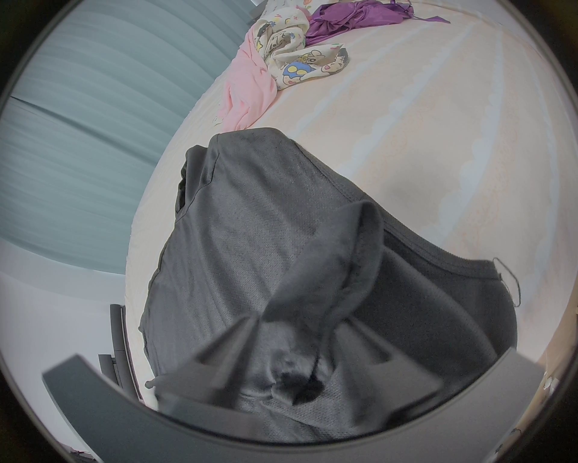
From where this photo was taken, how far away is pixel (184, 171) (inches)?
Somewhere near 10.4 in.
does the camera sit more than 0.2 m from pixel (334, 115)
No
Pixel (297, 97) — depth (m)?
Looks like 0.163 m.
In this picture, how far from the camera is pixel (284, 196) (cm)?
I'd say 12.6 cm.
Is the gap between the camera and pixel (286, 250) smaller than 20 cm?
Yes
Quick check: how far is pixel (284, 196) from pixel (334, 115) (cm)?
They're about 9.8 cm apart.
